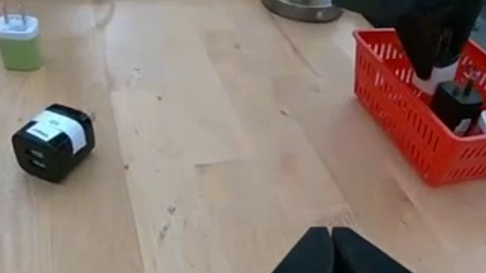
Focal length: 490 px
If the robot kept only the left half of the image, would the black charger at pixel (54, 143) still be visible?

Yes.

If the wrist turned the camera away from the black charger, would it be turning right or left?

Right.

